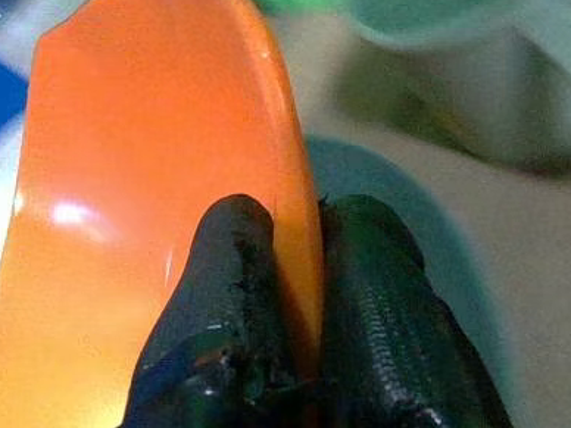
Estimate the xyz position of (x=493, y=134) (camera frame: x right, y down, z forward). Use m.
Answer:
(0.077, -0.030, 0.224)

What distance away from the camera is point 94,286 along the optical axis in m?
0.22

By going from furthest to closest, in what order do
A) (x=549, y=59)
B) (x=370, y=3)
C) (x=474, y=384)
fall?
(x=370, y=3) → (x=549, y=59) → (x=474, y=384)

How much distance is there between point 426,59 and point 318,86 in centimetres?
14.2

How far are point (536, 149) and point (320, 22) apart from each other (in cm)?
17.1

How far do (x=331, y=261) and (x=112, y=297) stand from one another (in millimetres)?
155

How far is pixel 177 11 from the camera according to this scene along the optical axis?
134 mm

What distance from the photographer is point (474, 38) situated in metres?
0.17

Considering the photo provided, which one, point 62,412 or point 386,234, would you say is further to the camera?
point 62,412

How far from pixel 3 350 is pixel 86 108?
9.8 cm

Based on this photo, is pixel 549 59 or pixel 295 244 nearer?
pixel 295 244

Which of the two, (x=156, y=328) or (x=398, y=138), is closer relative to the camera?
(x=156, y=328)

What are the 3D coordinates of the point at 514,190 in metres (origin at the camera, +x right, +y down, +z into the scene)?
(0.086, -0.009, 0.231)

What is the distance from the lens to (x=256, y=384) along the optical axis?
62 millimetres

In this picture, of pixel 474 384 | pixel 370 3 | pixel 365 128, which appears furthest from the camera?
pixel 365 128

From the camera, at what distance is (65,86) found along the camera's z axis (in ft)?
0.63

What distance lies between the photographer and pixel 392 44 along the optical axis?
19.1cm

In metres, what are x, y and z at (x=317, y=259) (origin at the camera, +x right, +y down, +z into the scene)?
(0.004, 0.006, 0.078)

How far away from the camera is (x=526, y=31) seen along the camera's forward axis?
16.6cm

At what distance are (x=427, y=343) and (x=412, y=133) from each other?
21.8 centimetres

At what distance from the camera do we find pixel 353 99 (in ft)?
1.00

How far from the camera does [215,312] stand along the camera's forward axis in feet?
0.22
